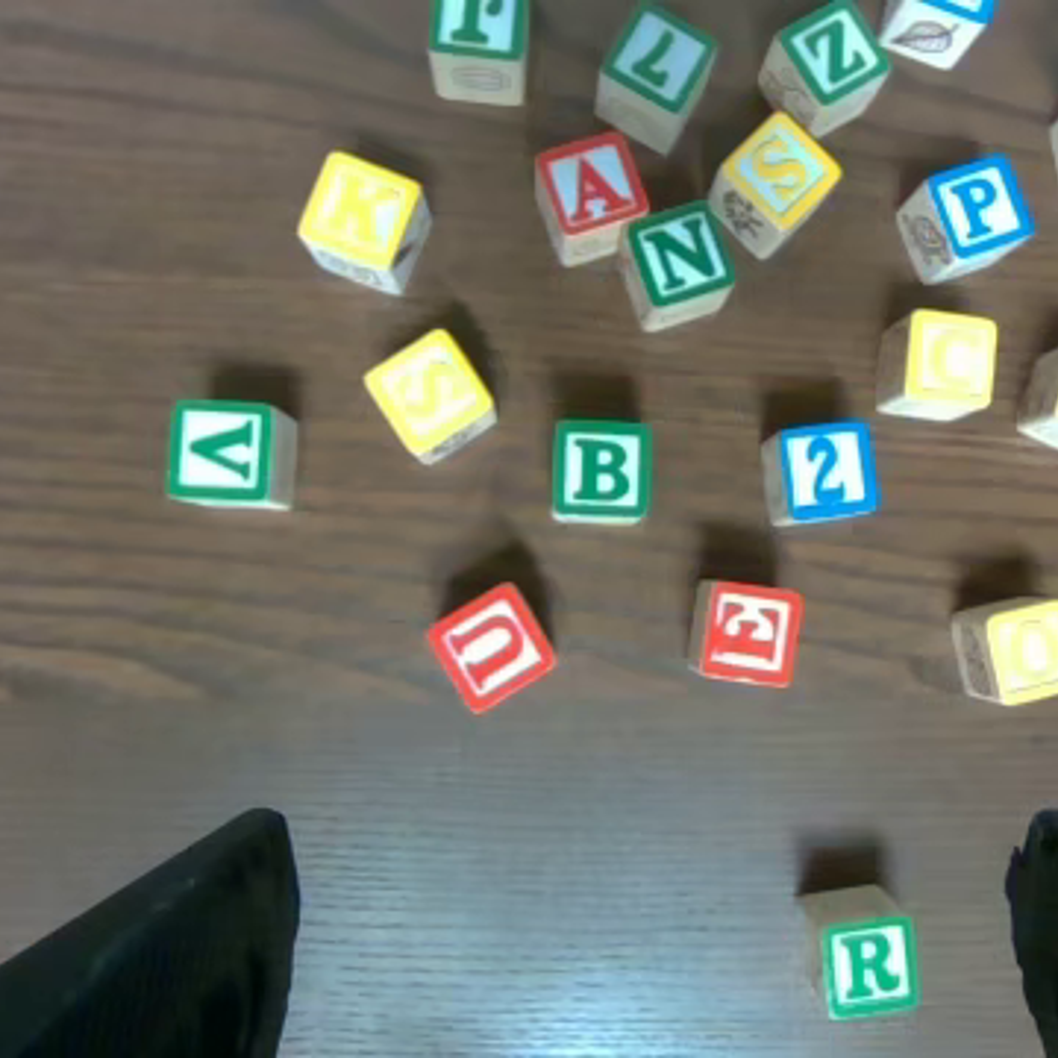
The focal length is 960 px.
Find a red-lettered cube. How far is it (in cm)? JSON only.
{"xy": [495, 648], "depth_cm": 29.4}
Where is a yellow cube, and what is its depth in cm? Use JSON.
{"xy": [427, 392], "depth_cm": 29.6}
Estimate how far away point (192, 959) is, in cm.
7.5
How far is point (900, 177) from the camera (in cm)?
34.8
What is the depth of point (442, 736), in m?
0.32
